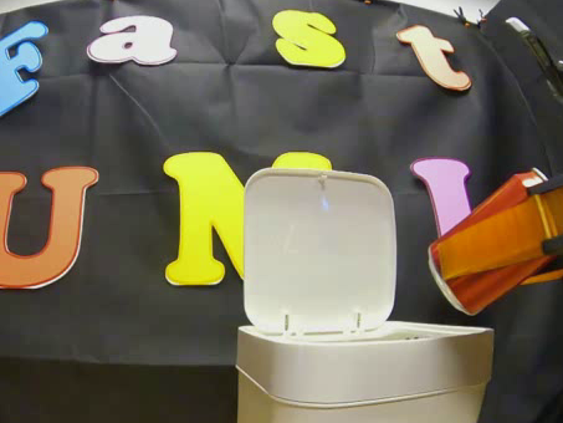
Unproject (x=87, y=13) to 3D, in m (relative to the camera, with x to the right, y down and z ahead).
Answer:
(-0.423, -0.619, 0.837)

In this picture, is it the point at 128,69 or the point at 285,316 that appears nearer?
the point at 285,316

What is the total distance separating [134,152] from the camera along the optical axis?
29.26 inches

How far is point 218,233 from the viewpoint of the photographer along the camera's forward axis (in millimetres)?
726

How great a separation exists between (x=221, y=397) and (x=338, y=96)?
2.483ft

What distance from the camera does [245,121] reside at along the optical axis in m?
0.814

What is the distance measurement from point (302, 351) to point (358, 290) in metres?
0.211

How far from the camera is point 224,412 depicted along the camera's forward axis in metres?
0.626

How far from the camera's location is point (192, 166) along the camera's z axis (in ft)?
2.470

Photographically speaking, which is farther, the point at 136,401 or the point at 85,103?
the point at 85,103

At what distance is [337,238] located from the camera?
423 millimetres

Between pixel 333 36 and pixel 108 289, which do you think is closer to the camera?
pixel 108 289

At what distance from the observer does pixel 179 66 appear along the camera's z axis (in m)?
0.826

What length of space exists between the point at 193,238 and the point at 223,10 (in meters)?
0.672

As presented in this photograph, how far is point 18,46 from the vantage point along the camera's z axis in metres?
0.762

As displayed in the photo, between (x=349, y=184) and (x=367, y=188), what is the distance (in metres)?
0.021

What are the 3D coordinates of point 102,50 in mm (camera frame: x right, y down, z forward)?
(-370, -453, 806)
